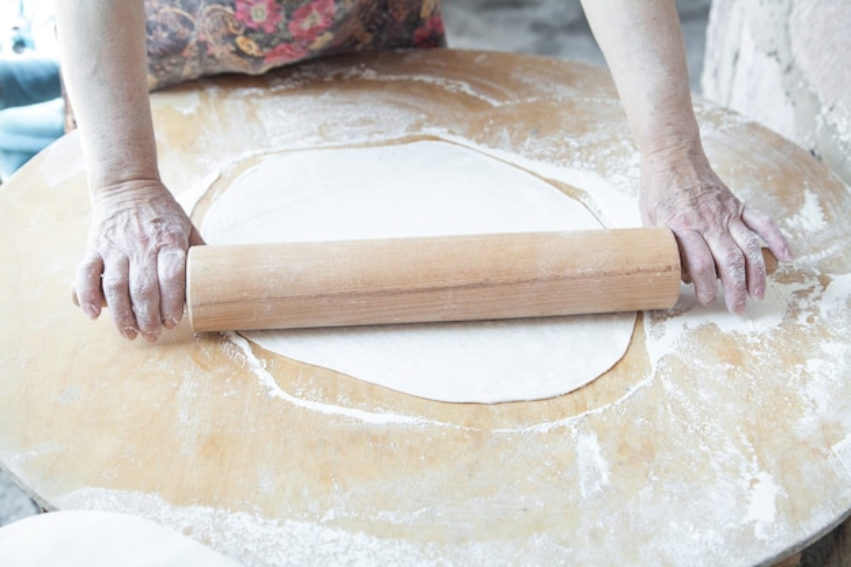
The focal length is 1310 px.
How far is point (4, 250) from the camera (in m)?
1.142
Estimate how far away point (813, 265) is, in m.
1.139
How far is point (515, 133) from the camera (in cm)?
130.2
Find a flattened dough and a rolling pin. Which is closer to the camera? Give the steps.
Flattened dough: pixel (423, 211), depth ≈ 117.7 cm
Rolling pin: pixel (431, 278), depth ≈ 103.7 cm
Comparison: 103.7 < 117.7
Closer to the camera: rolling pin
